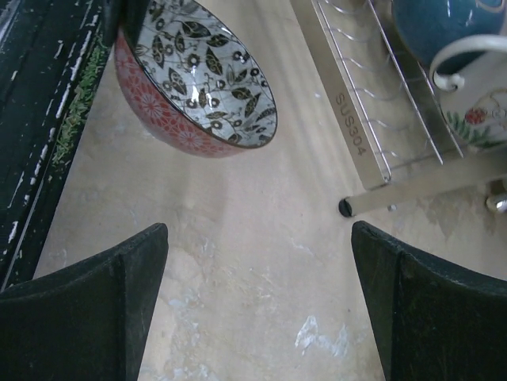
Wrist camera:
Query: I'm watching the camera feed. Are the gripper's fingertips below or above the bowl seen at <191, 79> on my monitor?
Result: below
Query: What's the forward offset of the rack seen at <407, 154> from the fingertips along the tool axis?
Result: 22 centimeters
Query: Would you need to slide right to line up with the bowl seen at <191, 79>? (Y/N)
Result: N
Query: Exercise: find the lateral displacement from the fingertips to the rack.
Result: right: 20 centimeters
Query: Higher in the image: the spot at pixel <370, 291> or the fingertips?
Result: the fingertips
